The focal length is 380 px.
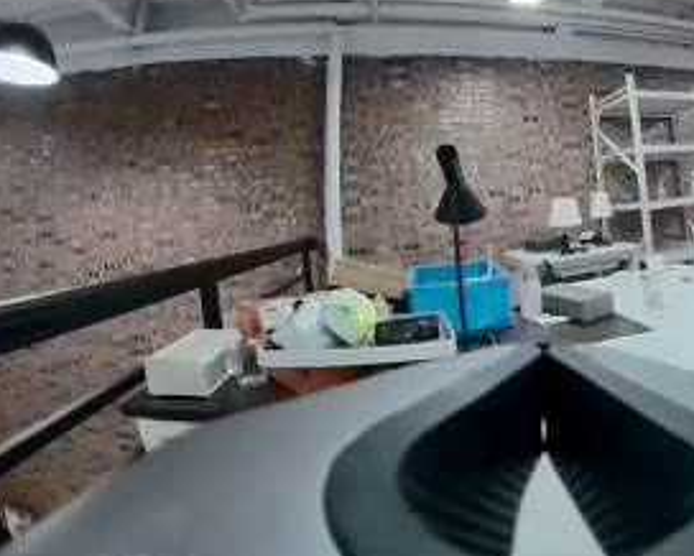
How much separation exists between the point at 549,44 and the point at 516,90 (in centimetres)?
54.8

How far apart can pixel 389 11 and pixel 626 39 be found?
222.9cm

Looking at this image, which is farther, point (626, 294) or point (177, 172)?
point (177, 172)

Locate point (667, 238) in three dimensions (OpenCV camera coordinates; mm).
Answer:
(2708, -185, 2603)

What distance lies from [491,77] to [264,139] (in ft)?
6.16

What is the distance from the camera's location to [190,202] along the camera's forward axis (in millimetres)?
3204

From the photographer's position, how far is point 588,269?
203.5 centimetres

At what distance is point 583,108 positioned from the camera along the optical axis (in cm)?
259.2

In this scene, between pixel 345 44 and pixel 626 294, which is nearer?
pixel 626 294

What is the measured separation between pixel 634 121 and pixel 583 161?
28.17 inches

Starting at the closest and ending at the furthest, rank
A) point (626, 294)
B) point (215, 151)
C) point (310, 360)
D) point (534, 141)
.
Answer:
point (310, 360) → point (626, 294) → point (534, 141) → point (215, 151)

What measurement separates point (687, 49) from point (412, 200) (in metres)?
3.14

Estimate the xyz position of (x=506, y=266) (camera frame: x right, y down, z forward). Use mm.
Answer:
(1196, -48, 2876)

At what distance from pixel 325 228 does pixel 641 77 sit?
10.244ft

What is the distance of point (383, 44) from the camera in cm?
276.9

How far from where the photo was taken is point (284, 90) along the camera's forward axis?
2.98 meters

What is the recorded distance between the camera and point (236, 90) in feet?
9.99

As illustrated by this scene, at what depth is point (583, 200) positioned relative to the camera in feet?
8.89

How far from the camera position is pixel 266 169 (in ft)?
10.09

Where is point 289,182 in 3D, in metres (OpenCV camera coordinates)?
(-0.454, -0.696, 3.059)

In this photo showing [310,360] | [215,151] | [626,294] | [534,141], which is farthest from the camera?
[215,151]

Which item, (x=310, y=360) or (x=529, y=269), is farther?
(x=529, y=269)

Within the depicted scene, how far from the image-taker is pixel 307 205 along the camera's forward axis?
10.036 feet
